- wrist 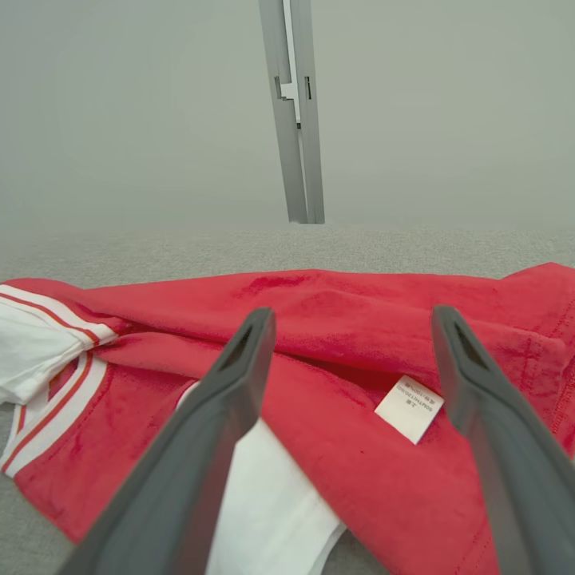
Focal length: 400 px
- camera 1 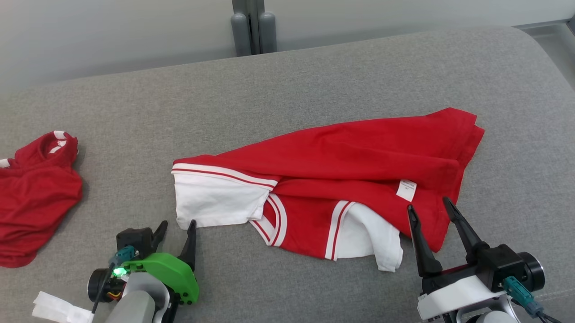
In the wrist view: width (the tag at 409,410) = 0.025 m.
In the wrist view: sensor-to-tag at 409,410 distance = 0.201 m.
